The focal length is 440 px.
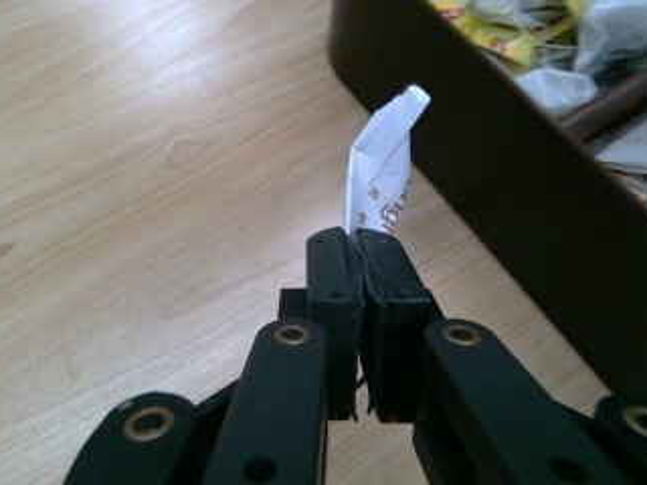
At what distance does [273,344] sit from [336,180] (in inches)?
4.79

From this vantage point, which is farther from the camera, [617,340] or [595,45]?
[595,45]

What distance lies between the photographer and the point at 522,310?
0.546ft

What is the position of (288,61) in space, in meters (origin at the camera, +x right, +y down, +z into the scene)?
(-0.017, -0.087, 0.209)

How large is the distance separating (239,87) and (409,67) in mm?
80

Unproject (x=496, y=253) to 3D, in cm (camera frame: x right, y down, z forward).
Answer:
(6.7, 0.4, 17.1)

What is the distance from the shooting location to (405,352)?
8.0 cm

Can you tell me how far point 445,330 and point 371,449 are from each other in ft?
0.28

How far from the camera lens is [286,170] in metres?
0.18

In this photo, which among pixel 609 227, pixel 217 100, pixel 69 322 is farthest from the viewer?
pixel 217 100

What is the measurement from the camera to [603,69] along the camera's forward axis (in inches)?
7.15

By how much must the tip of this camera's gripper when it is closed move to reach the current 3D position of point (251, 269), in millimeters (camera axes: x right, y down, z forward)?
(-33, 3, 49)

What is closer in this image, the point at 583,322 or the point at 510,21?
the point at 583,322

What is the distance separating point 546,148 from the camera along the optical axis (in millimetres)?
128

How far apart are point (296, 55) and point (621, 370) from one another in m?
0.18

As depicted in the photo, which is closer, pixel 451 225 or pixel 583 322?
pixel 583 322

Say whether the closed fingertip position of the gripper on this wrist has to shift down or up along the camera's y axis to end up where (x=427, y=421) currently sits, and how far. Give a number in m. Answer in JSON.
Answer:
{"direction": "down", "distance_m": 0.023}

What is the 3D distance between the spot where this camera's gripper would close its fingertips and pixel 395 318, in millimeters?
36

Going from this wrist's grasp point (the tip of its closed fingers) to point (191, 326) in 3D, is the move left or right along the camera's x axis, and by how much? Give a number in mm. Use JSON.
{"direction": "left", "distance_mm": 53}

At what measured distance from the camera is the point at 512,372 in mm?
63

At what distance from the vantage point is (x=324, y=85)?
8.05 inches

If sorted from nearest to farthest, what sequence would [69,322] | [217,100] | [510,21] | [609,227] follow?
1. [609,227]
2. [69,322]
3. [510,21]
4. [217,100]

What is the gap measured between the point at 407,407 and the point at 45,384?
0.12 meters

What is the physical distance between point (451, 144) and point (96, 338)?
0.14 m

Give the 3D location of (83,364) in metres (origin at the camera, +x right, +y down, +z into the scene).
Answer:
(-0.080, 0.041, 0.144)

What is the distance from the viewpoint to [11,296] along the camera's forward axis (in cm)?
15.1

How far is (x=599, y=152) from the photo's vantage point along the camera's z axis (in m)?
0.18
